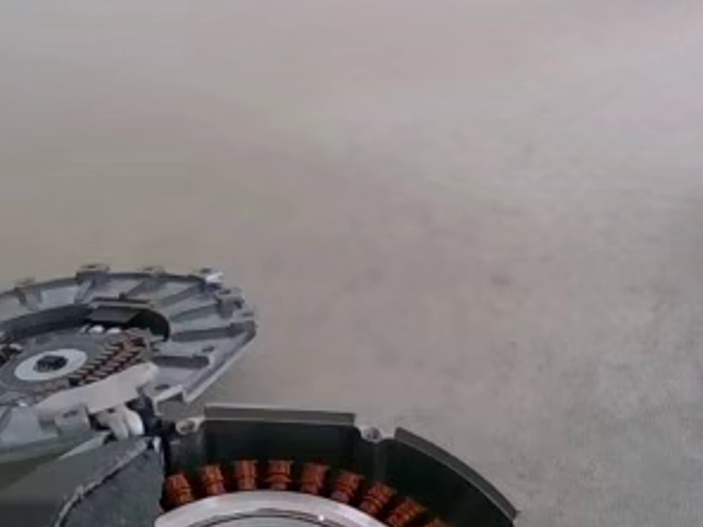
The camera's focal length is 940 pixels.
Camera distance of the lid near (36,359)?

18.9 centimetres

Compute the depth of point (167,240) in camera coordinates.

26.4 centimetres

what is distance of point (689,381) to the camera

22.3 centimetres

